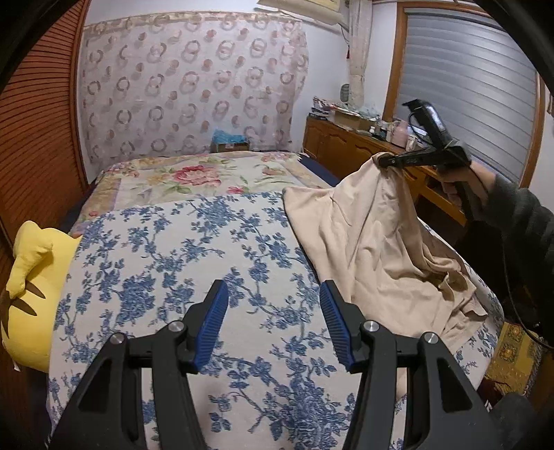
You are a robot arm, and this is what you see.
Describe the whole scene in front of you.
You are looking across a bed with a white and blue floral cover in a room with a patterned curtain and a window with blinds. On the right, a dark gripper device is lifting part of a beige garment that lies on the bed. A wooden cabinet with clutter on top stands behind the bed, and a bright plush-looking item sits to the left.

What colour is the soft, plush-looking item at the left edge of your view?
It is yellow.

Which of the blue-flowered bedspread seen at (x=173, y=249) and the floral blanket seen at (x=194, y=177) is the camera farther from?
the floral blanket

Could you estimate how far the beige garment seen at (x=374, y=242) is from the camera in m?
0.28 meters

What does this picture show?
It shows a bedroom where a piece of clothing on a bed is being picked up by a gripper on the right, with your own two black fingers visible at the bottom.

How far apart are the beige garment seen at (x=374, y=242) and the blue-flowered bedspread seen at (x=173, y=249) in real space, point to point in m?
0.28 meters

